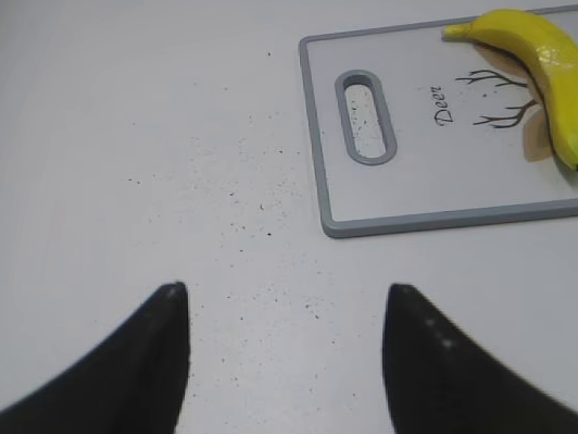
How far forward of the tool tip is the board at pixel (436, 221), along the tool axis? Use centimeters.
Answer: 24.8 cm
Which way is the board at pixel (436, 221) from the fingertips, left or right, and how far? Use centimeters.
Answer: Right 11.0 cm
